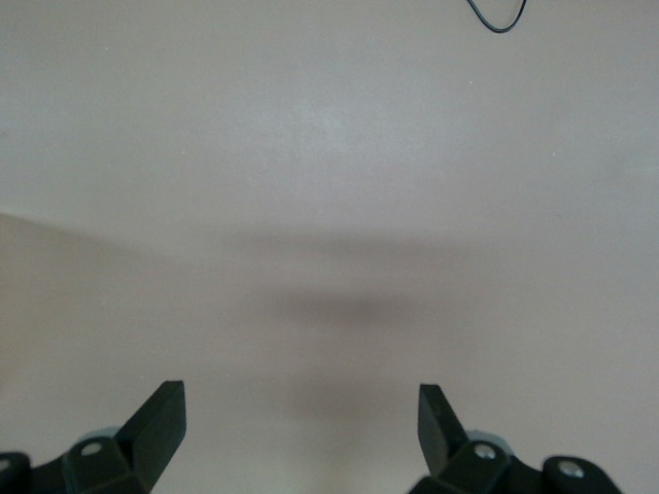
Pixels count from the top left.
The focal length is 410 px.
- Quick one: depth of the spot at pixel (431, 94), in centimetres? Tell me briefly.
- Seen from the camera, the spot at pixel (431, 94) lies at a depth of 53.7 cm.
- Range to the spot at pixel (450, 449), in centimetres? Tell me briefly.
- The distance between the lens and the spot at pixel (450, 449) is 10.5 cm.
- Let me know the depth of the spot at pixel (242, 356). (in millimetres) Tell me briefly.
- The camera sees the spot at pixel (242, 356) at a depth of 600 mm.
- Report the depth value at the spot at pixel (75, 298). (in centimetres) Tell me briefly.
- From where the picture was taken, the spot at pixel (75, 298) is about 58.3 cm away.
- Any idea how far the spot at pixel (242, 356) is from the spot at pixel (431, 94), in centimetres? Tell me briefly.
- Between the spot at pixel (242, 356) and the spot at pixel (431, 94), the distance is 45.2 cm.
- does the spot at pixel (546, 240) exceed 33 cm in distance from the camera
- yes
